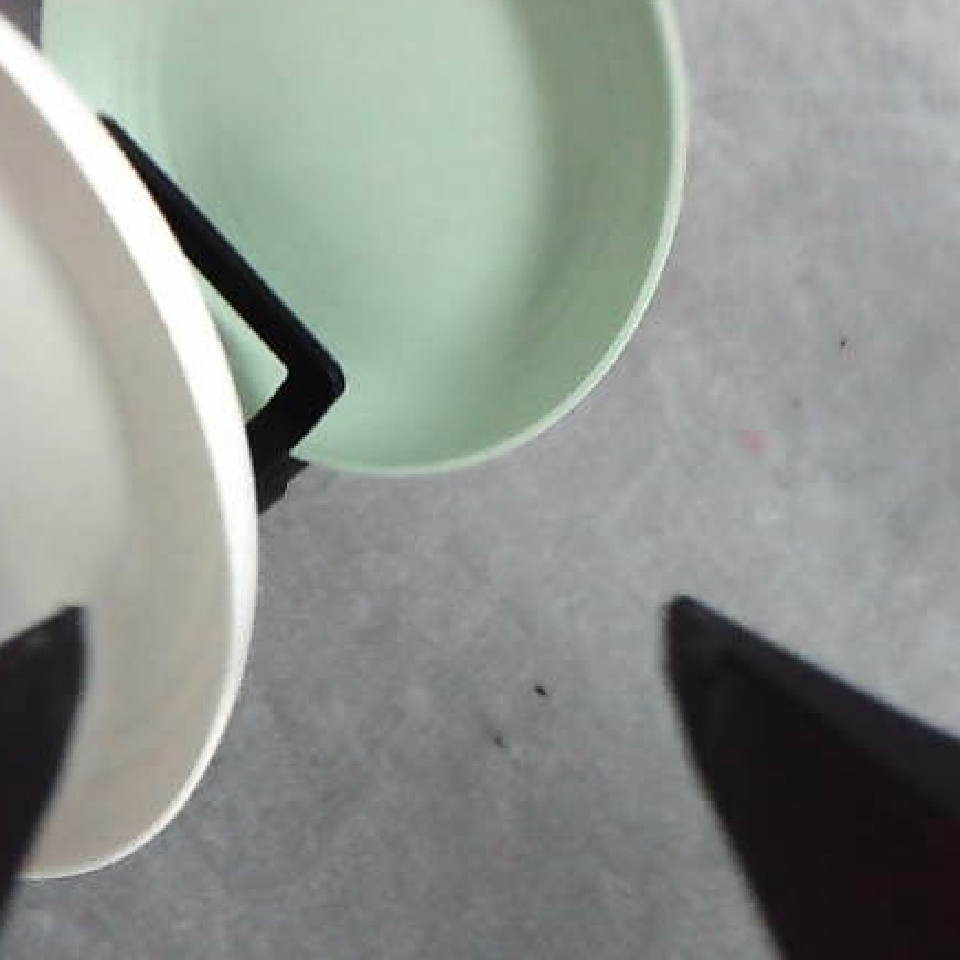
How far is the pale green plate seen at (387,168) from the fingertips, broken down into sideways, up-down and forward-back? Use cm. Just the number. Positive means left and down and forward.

-0.1, -4.1, 19.1

